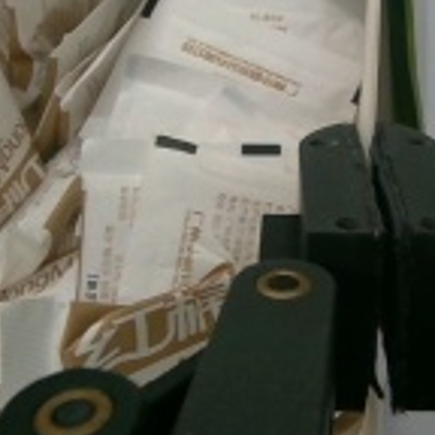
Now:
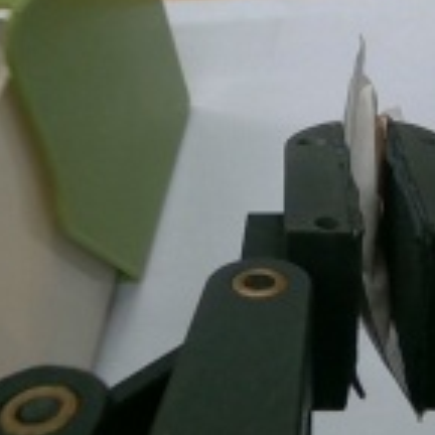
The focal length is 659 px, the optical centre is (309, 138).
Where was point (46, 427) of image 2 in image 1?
on the gripper
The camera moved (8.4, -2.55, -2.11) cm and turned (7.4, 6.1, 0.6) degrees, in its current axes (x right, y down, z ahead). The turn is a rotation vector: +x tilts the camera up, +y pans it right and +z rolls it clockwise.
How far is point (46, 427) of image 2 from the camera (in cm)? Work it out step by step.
In image 1: it moves with the camera, so can't triangulate
Estimated depth: about 5.3 cm
